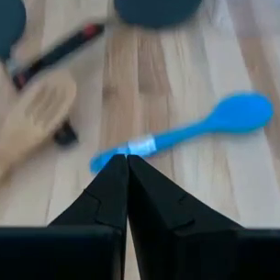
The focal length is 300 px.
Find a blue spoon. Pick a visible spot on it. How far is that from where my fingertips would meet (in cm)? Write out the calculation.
Where the fingertips would meet: pixel (128, 167), depth ≈ 10.9 cm
Blue spoon: pixel (191, 131), depth ≈ 30.5 cm
Forward = object depth - fingertip depth = 30.5 - 10.9 = 19.6 cm
Right of the fingertips ≈ 8.4 cm
Down from the fingertips ≈ -0.3 cm
Distance = √(forward² + right² + down²) = √(19.6² + 8.4² + (-0.3)²) = 21.3 cm
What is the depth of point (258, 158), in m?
0.30
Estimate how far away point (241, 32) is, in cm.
39.7
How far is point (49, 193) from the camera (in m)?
0.29
